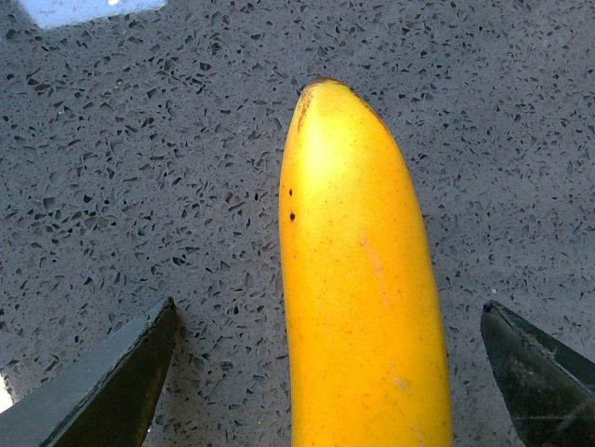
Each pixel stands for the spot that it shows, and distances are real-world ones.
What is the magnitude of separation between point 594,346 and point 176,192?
159 millimetres

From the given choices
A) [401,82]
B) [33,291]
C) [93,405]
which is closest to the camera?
[93,405]

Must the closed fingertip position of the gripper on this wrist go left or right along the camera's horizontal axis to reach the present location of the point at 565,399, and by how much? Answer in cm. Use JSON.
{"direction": "right", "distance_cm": 4.5}

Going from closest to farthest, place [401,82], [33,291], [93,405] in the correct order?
[93,405] → [33,291] → [401,82]

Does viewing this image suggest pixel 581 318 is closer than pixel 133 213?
No

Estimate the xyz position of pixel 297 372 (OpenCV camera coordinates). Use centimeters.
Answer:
(0.0, 3.3, 8.5)

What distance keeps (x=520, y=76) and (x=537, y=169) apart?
3.6 cm

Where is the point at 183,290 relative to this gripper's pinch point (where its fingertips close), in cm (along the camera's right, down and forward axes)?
(-4.0, -0.5, 0.5)

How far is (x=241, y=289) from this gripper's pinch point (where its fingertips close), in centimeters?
2.6

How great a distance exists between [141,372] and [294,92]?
0.292ft

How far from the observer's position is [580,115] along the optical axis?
0.469 ft

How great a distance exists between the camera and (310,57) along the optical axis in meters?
0.118

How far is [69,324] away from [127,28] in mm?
85

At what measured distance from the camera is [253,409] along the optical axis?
10.7 cm

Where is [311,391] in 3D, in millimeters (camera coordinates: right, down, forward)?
(3, 36, 81)

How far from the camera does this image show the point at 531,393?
0.266ft

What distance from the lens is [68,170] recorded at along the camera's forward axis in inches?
3.95

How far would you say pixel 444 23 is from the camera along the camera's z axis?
0.430ft

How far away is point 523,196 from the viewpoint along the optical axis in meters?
0.134

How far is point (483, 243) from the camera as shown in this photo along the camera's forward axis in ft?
0.422

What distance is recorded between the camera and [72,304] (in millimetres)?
98

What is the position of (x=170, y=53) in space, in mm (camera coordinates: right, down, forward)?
(-38, -51, 109)

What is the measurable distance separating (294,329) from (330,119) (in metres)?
0.051

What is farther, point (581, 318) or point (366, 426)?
point (581, 318)

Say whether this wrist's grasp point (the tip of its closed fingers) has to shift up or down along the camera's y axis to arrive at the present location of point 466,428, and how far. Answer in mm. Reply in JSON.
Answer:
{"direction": "down", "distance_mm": 44}

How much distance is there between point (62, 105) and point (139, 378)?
3.00 inches

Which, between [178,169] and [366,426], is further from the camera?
[178,169]
